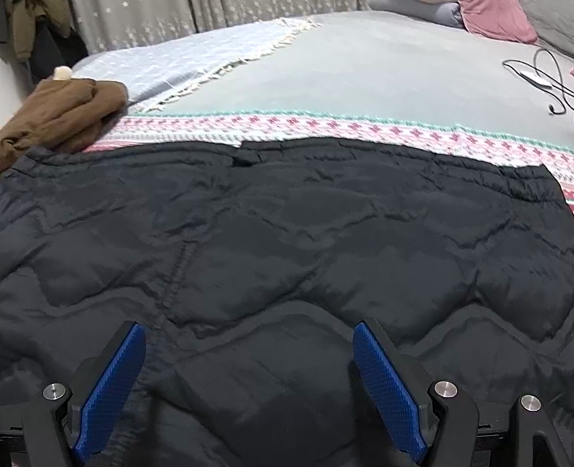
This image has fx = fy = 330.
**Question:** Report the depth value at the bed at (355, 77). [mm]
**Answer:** approx. 556 millimeters

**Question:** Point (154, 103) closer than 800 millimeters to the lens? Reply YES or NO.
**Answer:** YES

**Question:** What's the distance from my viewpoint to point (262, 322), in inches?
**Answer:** approx. 5.9 inches

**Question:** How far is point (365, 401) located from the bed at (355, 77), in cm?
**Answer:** approx. 57.5 centimeters

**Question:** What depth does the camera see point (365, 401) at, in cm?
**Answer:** approx. 11.7 centimeters

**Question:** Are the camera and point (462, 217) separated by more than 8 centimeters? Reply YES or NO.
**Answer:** YES

